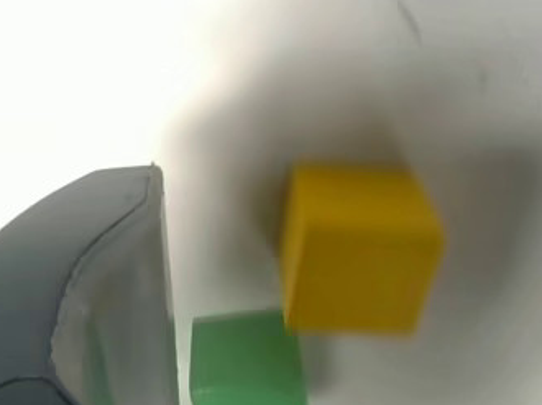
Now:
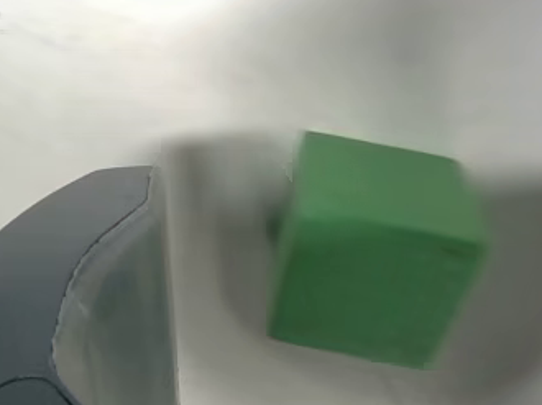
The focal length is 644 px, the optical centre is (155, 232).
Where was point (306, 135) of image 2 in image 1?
[195, 323]
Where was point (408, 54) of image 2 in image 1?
[232, 264]
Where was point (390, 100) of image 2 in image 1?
[235, 289]
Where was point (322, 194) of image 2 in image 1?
[202, 376]
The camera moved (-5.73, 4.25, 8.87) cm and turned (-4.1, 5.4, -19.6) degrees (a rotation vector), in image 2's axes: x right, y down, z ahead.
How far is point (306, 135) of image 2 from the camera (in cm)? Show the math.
In image 1: (195, 323)
Lens distortion: small
Corrected for the turn = (195, 323) rotated by (4.1, -5.4, 19.6) degrees = (110, 275)
Disparity in x = 110 - 306 = -196 px
Pixels from centre = 110 - 155 = -45 px
Depth = (focal length * move right - pixels from centre * move ahead) / disparity = (644 * (-5.73) - (-45) * 8.87) / (-196) = (-3690.12 - (-399.15)) / (-196) = -3290.97 / (-196) = 16.8 cm
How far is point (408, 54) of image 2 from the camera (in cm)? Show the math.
In image 1: (232, 264)
Lens distortion: small
Corrected for the turn = (232, 264) rotated by (4.1, -5.4, 19.6) degrees = (165, 232)
Disparity in x = 165 - 408 = -243 px
Pixels from centre = 165 - 155 = 10 px
Depth = (focal length * move right - pixels from centre * move ahead) / disparity = (644 * (-5.73) - 10 * 8.87) / (-243) = (-3690.12 - 88.7) / (-243) = -3778.82 / (-243) = 15.6 cm
